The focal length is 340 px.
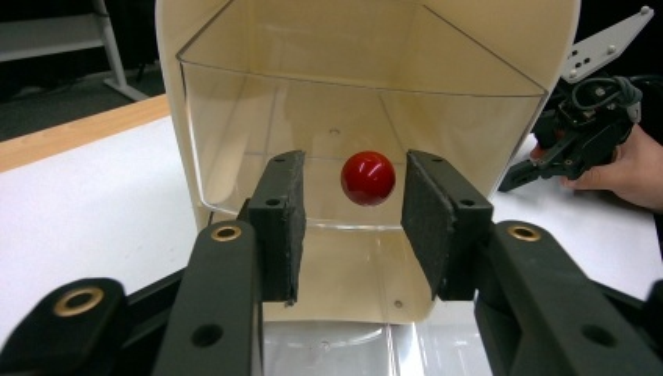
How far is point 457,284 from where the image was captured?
8.4 centimetres

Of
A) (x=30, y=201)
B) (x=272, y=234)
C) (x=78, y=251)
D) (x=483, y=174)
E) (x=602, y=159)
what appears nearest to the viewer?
(x=272, y=234)

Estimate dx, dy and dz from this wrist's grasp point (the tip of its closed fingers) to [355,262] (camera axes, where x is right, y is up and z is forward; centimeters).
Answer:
(0.7, -4.9, 12.4)

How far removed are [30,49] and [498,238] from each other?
208.5 centimetres

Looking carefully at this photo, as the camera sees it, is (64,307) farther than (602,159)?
No

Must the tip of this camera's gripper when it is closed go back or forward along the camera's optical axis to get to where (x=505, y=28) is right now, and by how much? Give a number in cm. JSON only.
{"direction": "forward", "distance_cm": 3.4}

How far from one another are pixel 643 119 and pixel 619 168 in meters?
0.058

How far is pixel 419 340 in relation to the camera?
21.6 centimetres

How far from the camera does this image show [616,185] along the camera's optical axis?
0.331 m

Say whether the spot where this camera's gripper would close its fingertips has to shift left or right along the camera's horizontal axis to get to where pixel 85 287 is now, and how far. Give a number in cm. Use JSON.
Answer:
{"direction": "left", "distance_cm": 5.4}

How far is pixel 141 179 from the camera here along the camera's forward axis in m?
0.309

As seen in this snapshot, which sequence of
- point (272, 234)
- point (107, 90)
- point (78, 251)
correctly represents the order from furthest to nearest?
point (107, 90) → point (78, 251) → point (272, 234)

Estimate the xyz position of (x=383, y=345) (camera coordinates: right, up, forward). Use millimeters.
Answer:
(32, -98, 211)

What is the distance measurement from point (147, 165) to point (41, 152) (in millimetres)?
105

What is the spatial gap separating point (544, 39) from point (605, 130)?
25.5 cm

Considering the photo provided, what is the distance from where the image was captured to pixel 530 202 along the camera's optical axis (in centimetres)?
35.0

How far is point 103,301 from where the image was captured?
0.190 feet

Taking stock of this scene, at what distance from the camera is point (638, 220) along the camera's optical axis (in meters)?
0.349

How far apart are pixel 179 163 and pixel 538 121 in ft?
1.269

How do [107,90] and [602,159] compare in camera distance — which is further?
[107,90]

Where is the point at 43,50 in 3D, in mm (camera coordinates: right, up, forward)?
(-1312, 624, 1532)

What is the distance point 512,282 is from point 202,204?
110 millimetres

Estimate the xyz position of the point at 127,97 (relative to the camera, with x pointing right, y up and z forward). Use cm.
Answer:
(-105.9, 46.8, 174.8)

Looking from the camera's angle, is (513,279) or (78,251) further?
(78,251)

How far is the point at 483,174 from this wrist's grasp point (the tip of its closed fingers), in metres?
0.057

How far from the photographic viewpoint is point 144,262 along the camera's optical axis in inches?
9.41

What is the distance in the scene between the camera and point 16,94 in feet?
5.413
